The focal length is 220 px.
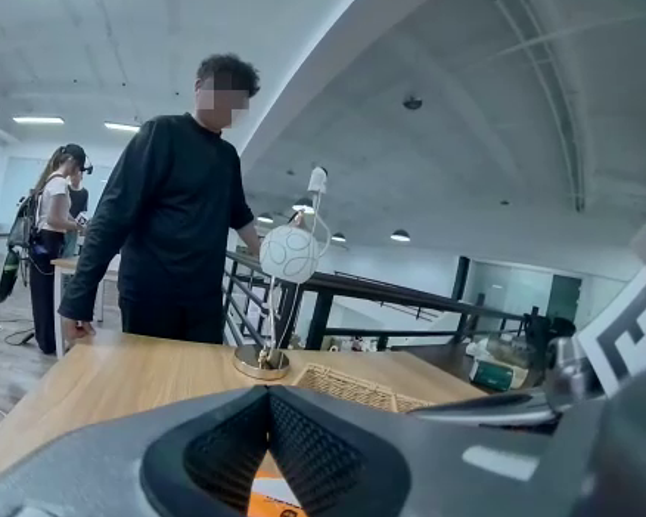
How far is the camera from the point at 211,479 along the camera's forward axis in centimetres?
4.9

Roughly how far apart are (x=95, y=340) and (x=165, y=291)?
0.296 m

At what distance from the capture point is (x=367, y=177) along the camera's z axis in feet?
16.985

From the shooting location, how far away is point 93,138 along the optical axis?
3.014 meters

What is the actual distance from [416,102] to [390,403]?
2.704 metres

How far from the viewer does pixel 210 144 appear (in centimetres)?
73.2

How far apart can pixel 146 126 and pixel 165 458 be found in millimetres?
891

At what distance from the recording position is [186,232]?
2.134 feet

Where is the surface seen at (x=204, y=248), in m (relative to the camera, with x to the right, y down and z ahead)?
(-0.414, -0.040, 0.712)

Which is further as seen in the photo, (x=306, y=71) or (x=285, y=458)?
(x=306, y=71)

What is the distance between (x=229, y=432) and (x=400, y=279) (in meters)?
6.814

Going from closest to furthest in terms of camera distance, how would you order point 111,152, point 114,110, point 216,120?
point 216,120 → point 114,110 → point 111,152

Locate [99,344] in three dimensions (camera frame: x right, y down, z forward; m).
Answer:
(-0.508, 0.197, 0.330)

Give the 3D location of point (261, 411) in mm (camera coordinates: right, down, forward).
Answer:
(-26, 72, 88)

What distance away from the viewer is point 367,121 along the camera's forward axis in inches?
135.38

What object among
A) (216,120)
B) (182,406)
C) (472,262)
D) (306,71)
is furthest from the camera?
(472,262)

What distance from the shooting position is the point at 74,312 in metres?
0.317

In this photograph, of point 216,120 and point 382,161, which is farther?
point 382,161

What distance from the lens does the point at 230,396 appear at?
0.083m

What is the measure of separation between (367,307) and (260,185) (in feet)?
15.362

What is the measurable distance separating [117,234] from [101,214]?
0.253 ft

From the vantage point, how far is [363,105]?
310.2cm

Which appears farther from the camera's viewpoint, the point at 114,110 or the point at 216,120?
the point at 114,110
